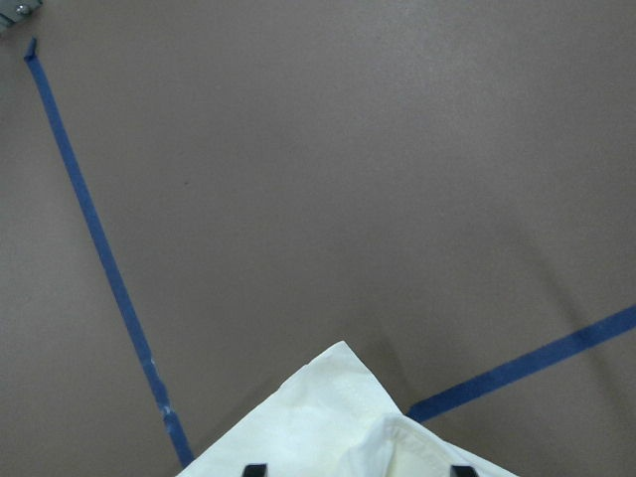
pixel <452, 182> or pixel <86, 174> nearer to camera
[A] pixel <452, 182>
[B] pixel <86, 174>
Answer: [A]
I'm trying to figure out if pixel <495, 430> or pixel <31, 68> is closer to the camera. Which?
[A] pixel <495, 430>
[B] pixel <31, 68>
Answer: [A]
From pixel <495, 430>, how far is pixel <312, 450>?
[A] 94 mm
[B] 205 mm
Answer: [A]
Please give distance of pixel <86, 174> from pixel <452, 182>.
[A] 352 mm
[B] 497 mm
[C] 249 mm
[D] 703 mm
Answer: [C]
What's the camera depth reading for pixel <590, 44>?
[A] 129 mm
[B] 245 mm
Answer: [B]
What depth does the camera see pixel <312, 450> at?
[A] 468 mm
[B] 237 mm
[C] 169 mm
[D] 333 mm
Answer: [B]
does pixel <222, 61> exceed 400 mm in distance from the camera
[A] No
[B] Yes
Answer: [A]
